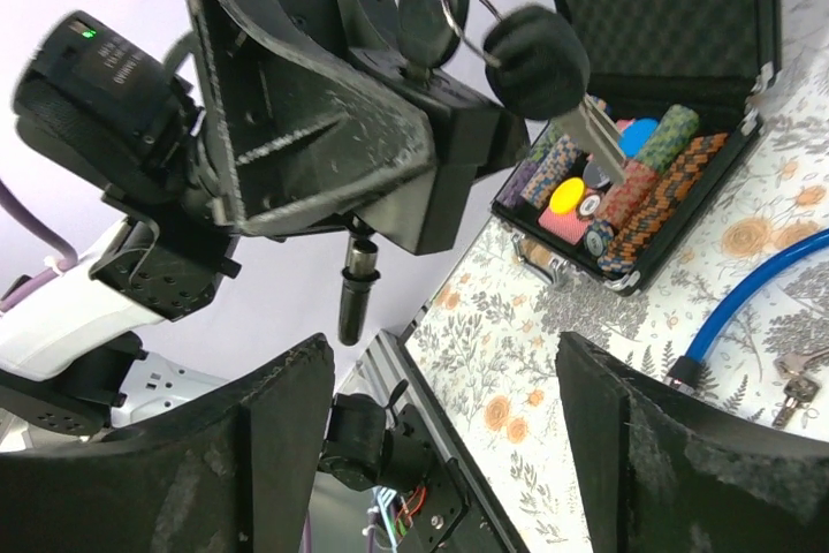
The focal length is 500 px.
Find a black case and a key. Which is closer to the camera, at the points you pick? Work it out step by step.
Black case: at (677, 52), depth ≈ 51.6 cm
Key: at (803, 386), depth ≈ 34.0 cm
Compare the depths: 34.0 < 51.6
Closer to the camera: key
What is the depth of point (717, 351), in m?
0.399
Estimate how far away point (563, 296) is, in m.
0.565
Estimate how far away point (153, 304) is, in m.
0.314
